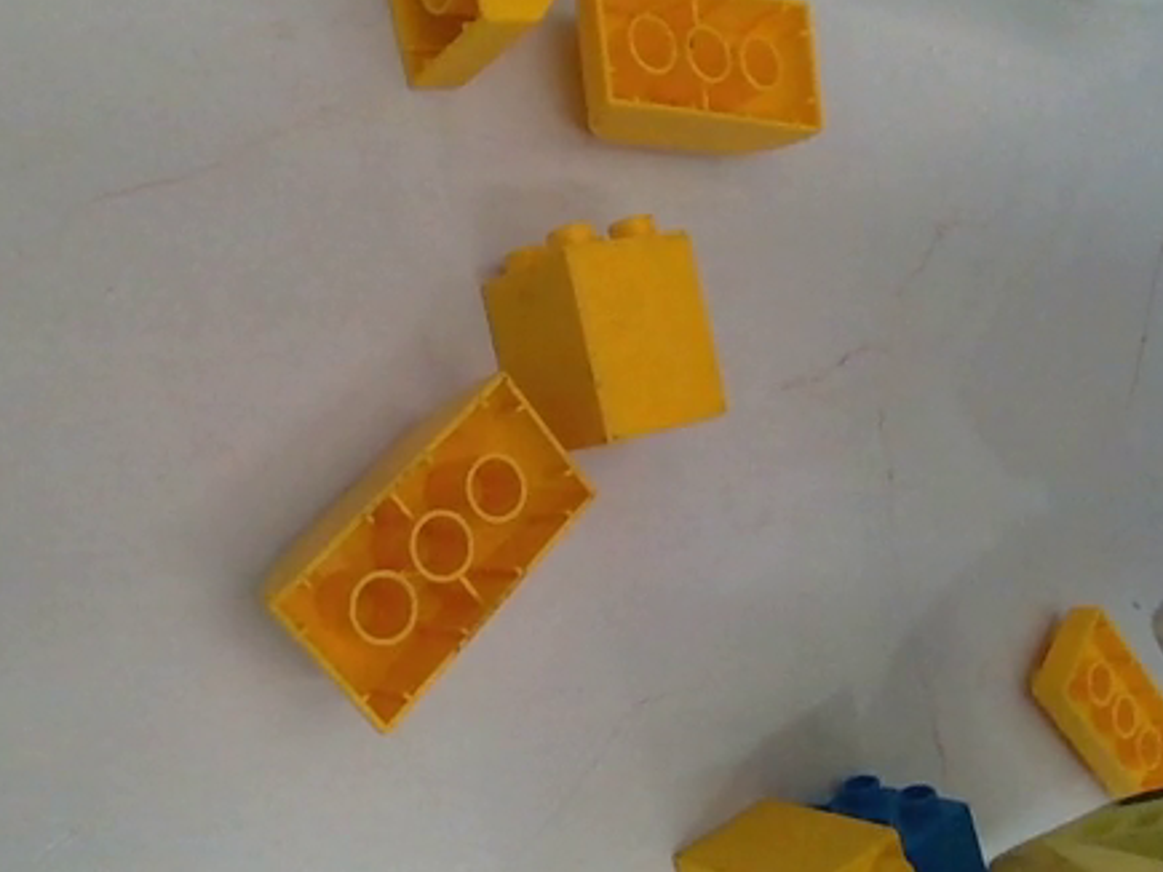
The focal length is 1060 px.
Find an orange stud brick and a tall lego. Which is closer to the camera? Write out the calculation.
Orange stud brick: at (1108, 707), depth ≈ 30.8 cm
Tall lego: at (602, 333), depth ≈ 20.0 cm
Compare the depths: 20.0 < 30.8
Closer: tall lego
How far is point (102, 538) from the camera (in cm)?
18.3
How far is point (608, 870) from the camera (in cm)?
23.1
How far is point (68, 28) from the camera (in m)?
0.186
